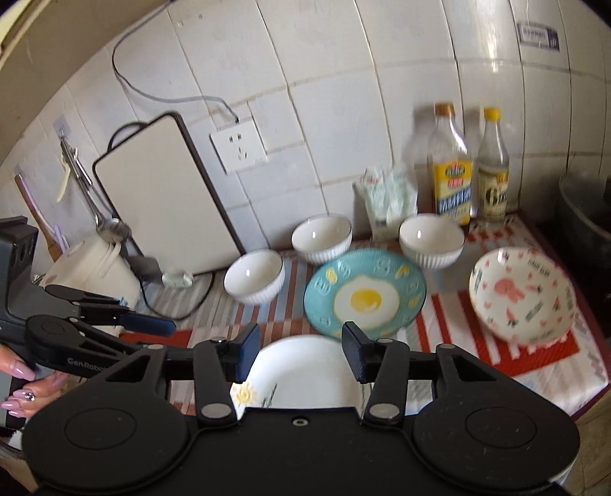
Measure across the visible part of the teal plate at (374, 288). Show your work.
Real size ~ 19.7 cm
Edges: (305, 291), (426, 295)
Apparent size = sqrt((426 - 305)**2 + (295 - 291)**2) = 121 px
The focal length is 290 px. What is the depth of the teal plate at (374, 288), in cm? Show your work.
Depth = focal length * real size / apparent size = 290 * 19.7 / 121 = 47.2 cm
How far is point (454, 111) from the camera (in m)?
0.371
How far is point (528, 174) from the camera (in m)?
0.450
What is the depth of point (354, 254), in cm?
51.2
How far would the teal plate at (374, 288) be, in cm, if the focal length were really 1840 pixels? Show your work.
Depth = focal length * real size / apparent size = 1840 * 19.7 / 121 = 299.6 cm
